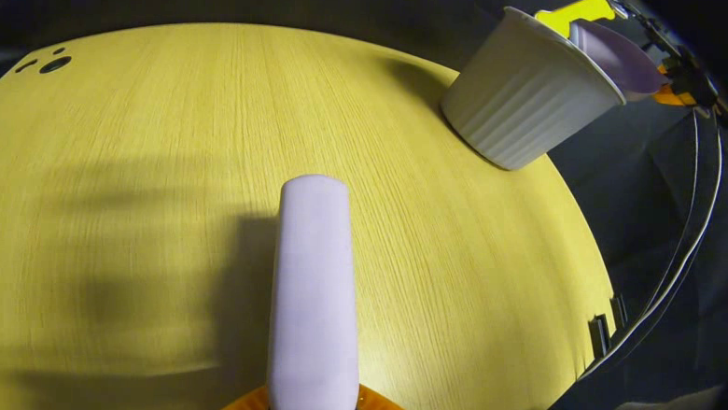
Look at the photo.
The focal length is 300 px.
depth of the surface at (x=399, y=257)
Use cm. No need to be exact. Answer in JSON.
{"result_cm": 20}
what depth is the broom at (x=315, y=302) at
Use cm. No need to be exact. Answer in JSON.
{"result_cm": 11}
Can you estimate how far the broom at (x=315, y=302) is from the bare yellow table at (x=105, y=219), in cm? No need to be exact. Answer in JSON.
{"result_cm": 14}
Is the surface at (x=395, y=203) farther from the camera than the surface at (x=118, y=368), or is it the other way around? Answer in JSON.
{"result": "surface at (x=395, y=203)"}
distance the surface at (x=399, y=257) and the surface at (x=395, y=203)
Use cm. No need to be exact. Answer in JSON.
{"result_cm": 5}
If you measured from the camera, how much farther would the surface at (x=399, y=107) be than the surface at (x=77, y=199), in cm? No need to be exact. Answer in JSON.
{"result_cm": 19}
How far from the camera would you say the bare yellow table at (x=105, y=219) is, in cm? No need to be exact. Answer in JSON.
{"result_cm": 13}
